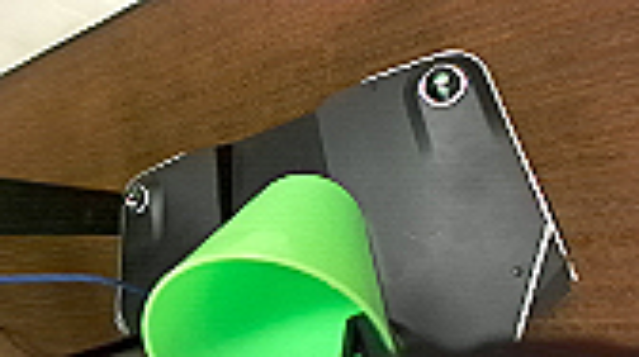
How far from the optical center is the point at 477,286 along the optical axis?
1.178 ft

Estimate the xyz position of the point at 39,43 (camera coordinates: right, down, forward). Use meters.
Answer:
(-0.821, -0.399, 1.008)

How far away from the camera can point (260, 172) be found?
0.576 meters

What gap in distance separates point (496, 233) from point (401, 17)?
443mm

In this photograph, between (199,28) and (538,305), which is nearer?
(538,305)

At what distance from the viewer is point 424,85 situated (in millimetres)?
434

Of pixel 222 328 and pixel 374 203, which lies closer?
pixel 222 328

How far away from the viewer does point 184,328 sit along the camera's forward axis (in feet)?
0.490

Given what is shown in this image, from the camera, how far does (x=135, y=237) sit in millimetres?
602

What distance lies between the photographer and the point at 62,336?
0.938 meters

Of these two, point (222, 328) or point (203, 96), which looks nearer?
point (222, 328)

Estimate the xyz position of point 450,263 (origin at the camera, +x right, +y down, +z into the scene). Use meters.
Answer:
(0.145, 0.094, 0.377)

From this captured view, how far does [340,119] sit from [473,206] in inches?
8.26

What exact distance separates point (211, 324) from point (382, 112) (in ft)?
1.198

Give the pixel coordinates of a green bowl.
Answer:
(268, 279)

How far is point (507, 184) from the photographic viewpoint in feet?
1.232

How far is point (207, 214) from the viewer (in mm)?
542

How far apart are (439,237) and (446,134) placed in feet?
0.408
